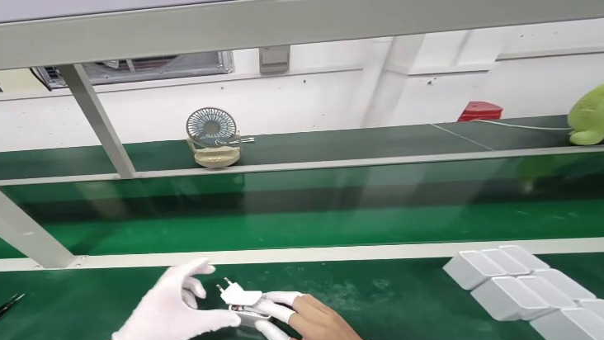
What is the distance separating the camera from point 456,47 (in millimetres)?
1928

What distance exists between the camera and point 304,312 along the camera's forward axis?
0.912ft

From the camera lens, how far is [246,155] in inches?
42.87

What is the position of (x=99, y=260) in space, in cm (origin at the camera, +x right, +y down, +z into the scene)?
(-37.9, 21.7, 38.2)

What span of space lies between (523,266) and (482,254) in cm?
5.0

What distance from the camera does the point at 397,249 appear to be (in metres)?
0.43

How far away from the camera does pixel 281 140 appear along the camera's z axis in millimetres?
1131

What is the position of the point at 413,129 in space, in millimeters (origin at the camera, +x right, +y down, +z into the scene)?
(416, -190, 1255)

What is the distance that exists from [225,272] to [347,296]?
0.668 ft

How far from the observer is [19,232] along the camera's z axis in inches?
11.89

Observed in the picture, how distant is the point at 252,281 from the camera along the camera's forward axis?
39.0 cm

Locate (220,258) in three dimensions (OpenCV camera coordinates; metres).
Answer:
(-0.109, 0.162, 0.328)

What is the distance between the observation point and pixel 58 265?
1.199 ft

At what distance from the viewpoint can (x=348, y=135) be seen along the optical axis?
3.939 ft
